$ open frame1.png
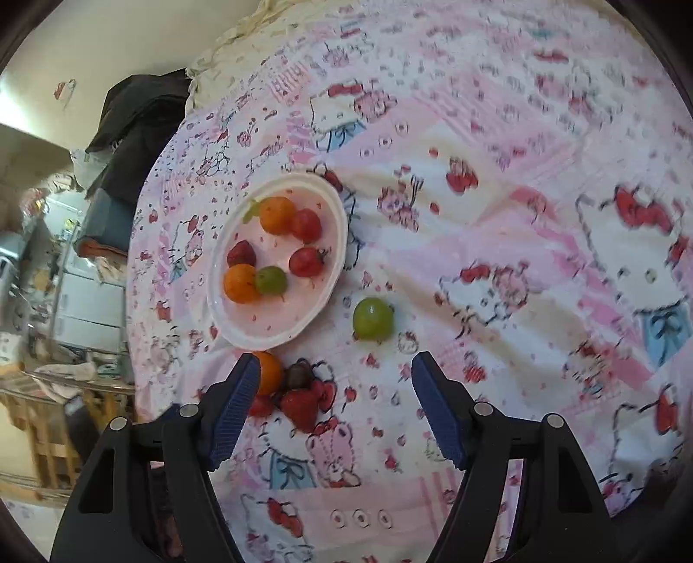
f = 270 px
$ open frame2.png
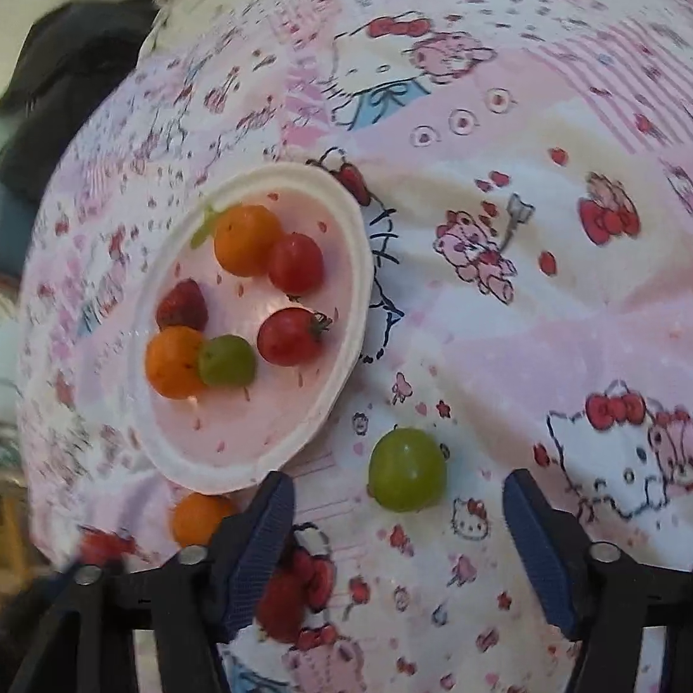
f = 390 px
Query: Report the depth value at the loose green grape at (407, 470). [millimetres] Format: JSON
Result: {"result_mm": 142}
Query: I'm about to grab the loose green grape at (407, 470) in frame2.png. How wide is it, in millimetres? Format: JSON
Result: {"result_mm": 30}
